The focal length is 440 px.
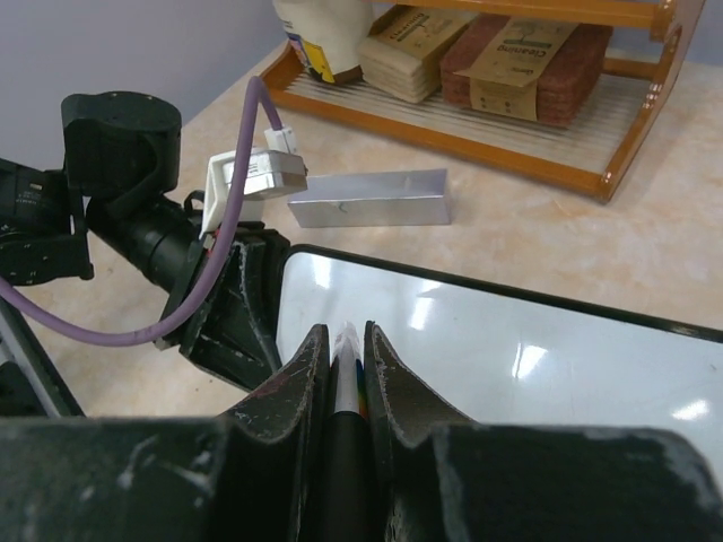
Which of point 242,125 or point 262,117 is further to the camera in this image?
point 262,117

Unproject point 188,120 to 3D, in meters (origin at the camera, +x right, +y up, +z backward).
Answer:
(-0.288, 0.257, -0.731)

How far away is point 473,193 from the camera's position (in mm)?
467

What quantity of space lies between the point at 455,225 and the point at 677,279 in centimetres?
19.5

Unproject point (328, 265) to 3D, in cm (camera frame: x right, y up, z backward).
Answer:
(-2.1, 0.6, -28.5)

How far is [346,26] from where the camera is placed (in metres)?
0.54

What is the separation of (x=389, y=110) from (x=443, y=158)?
11.6 cm

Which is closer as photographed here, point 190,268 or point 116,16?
point 190,268

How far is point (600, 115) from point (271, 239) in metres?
0.39

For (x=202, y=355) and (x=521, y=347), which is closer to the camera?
(x=521, y=347)

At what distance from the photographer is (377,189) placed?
0.45 metres

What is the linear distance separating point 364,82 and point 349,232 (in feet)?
0.84

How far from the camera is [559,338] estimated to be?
0.743ft

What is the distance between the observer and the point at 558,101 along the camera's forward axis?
0.43 meters

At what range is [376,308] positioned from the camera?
0.27 m

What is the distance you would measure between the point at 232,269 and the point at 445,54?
15.20 inches

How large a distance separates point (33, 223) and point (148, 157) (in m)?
0.08

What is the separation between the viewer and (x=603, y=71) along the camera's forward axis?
495mm

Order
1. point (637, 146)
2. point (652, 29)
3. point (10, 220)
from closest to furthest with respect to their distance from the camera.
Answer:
point (10, 220), point (652, 29), point (637, 146)

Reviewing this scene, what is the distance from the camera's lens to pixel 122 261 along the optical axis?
0.56m

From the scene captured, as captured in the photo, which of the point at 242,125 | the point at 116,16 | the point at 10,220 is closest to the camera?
the point at 242,125

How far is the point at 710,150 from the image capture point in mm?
419

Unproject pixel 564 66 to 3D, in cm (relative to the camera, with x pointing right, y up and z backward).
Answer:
(19.5, 20.1, -42.1)
